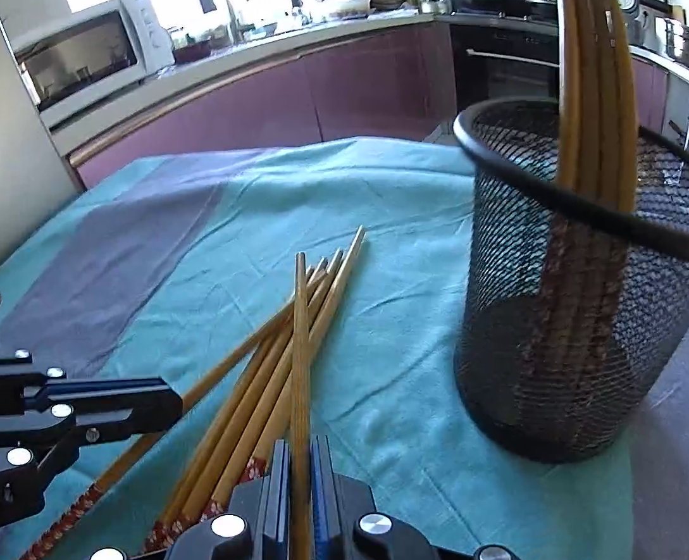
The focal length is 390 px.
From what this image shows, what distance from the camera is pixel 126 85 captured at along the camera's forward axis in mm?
715

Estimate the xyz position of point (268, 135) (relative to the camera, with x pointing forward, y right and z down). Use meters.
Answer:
(0.919, -0.177, -0.368)

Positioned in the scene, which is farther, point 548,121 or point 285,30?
point 285,30

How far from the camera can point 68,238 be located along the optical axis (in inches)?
12.01

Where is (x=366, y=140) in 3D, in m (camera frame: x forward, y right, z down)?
(0.318, 0.020, -0.119)

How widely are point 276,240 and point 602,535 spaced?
0.726 ft

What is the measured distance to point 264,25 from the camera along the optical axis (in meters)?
1.415

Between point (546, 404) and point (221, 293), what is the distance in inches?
6.57

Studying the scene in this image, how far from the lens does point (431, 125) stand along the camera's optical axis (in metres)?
2.088

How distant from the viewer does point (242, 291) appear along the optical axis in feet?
0.666

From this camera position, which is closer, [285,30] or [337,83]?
[337,83]

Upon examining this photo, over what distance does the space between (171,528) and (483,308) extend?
0.417 feet

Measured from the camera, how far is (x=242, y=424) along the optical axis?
5.30 inches

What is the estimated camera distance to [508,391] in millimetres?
113

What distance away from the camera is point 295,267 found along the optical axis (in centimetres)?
19.4

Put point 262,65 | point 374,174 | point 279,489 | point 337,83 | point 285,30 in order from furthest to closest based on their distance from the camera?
point 285,30
point 337,83
point 262,65
point 374,174
point 279,489

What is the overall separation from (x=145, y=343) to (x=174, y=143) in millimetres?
627
